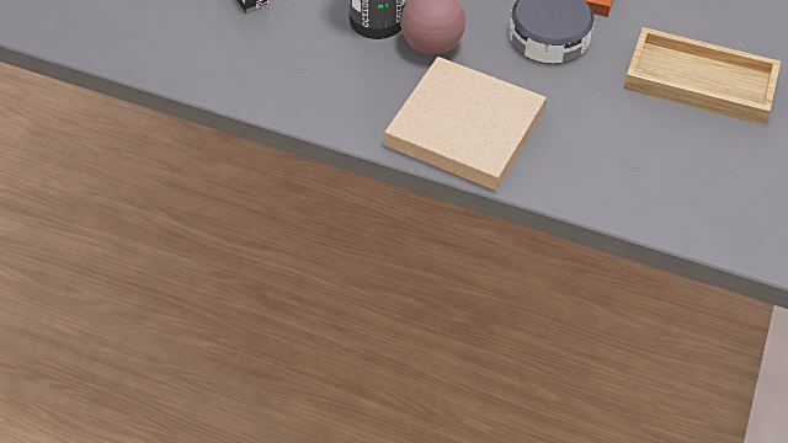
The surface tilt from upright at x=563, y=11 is 90°.
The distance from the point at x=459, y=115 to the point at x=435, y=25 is 0.099 m.
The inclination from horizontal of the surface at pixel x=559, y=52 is 90°.
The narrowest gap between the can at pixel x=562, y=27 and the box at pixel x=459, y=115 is 0.057 m.
